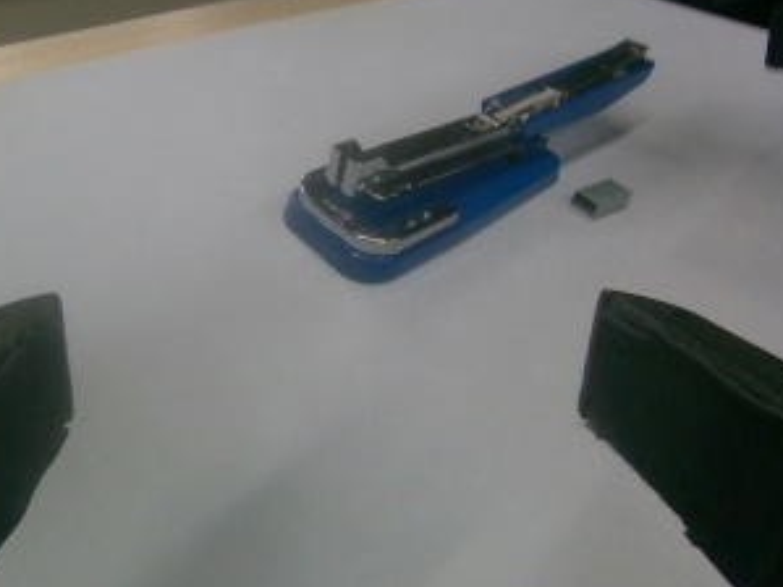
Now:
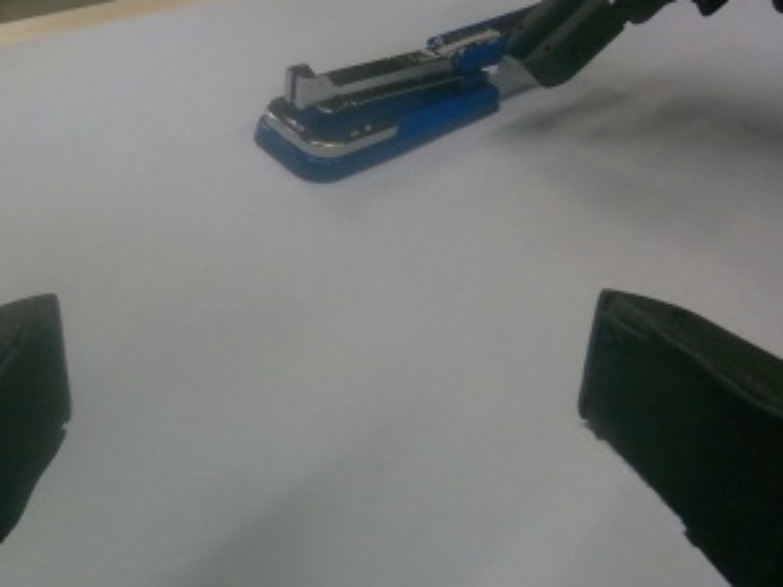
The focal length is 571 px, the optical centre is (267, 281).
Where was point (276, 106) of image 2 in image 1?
[313, 183]
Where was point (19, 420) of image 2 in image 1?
on the gripper
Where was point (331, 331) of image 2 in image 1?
[415, 514]
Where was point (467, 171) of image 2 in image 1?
[538, 266]
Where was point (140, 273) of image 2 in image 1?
[162, 424]
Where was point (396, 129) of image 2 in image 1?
[457, 216]
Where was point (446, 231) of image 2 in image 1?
[530, 354]
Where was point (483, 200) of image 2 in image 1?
[563, 307]
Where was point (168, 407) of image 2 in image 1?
out of view
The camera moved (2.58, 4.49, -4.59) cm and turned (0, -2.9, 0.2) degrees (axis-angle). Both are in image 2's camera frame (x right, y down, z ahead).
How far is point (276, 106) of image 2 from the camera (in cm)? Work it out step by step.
In image 1: (313, 183)
Lens distortion: small
Corrected for the turn = (313, 183) rotated by (0, 2.9, -0.2) degrees = (342, 182)
Shift in y = 182 - 106 = 76 px
Pixels from centre = 182 - 281 = -99 px
Depth = (focal length × move down - pixels from centre × move ahead) / shift = (571 × 4.49 - (-99) × (-4.59)) / 76 = (2563.79 - 454.41) / 76 = 2109.38 / 76 = 27.8 cm
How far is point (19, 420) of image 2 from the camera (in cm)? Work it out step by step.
In image 1: it moves with the camera, so can't triangulate
Estimated depth ≈ 7.6 cm
